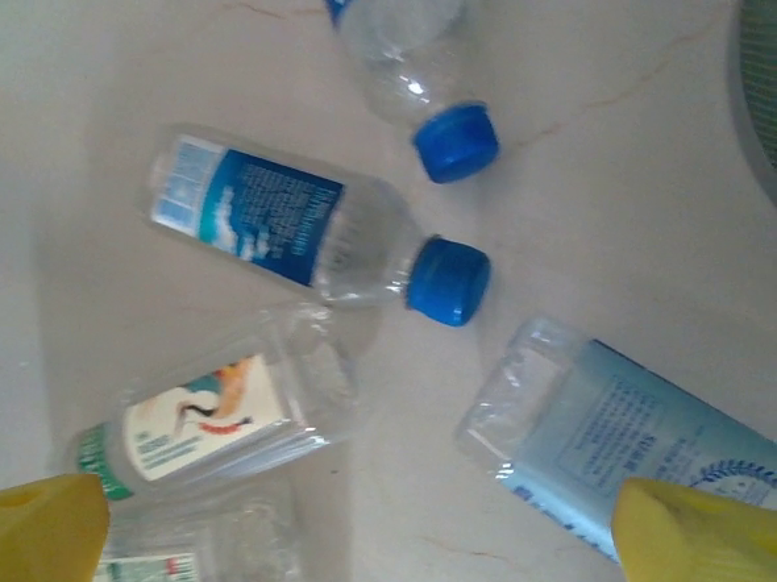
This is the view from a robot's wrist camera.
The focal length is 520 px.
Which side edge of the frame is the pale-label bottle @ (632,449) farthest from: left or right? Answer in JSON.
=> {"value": "left"}
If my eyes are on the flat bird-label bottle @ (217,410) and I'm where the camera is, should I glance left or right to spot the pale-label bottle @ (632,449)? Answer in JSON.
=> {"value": "right"}
